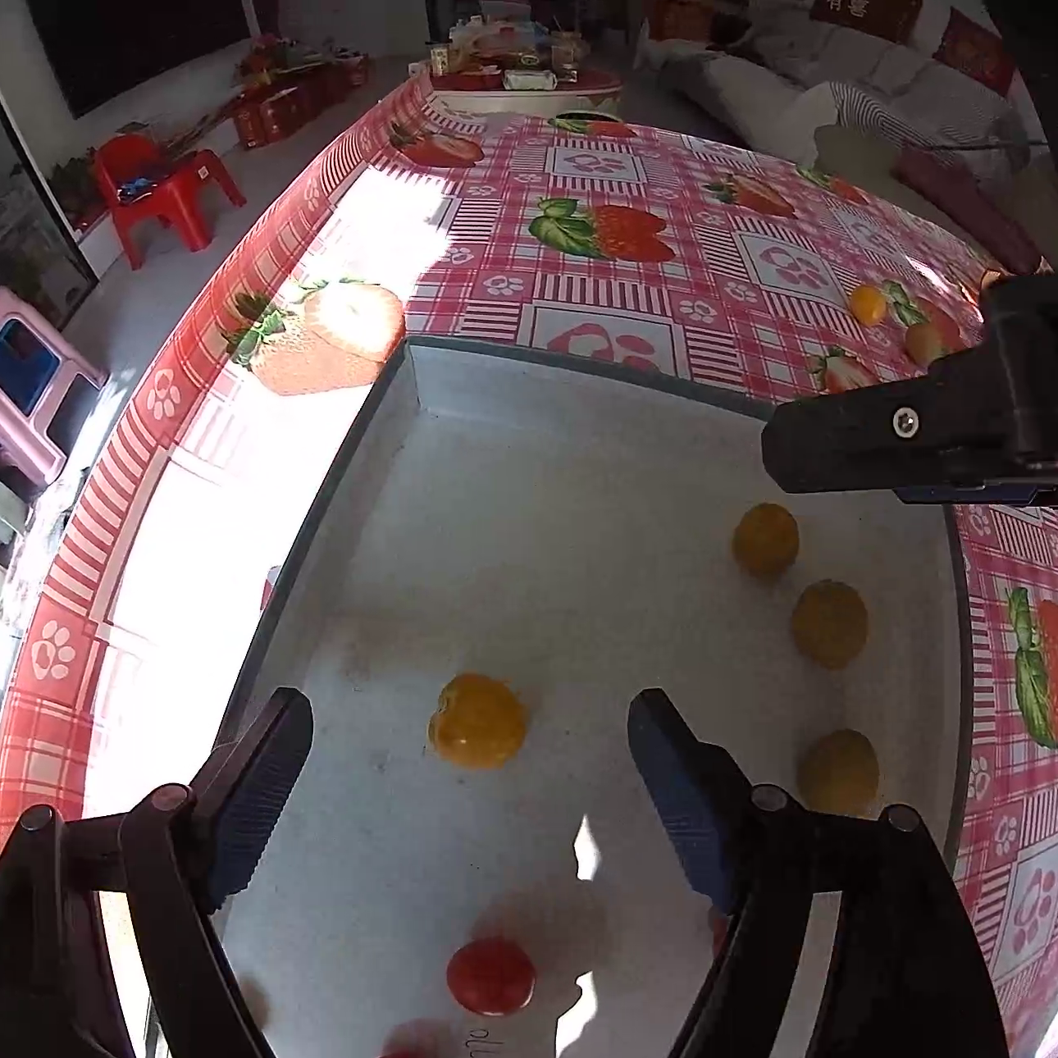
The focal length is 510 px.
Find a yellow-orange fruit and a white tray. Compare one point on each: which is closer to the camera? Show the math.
Yellow-orange fruit: pixel (477, 720), depth ≈ 11.7 cm
White tray: pixel (547, 460), depth ≈ 17.2 cm
Compare the depths: 11.7 < 17.2
Answer: yellow-orange fruit
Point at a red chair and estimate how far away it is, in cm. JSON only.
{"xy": [161, 193], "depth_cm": 110.9}
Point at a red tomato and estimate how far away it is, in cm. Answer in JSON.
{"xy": [491, 977], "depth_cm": 9.0}
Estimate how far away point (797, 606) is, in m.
0.13
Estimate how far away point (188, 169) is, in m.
1.14
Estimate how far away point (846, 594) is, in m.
0.12
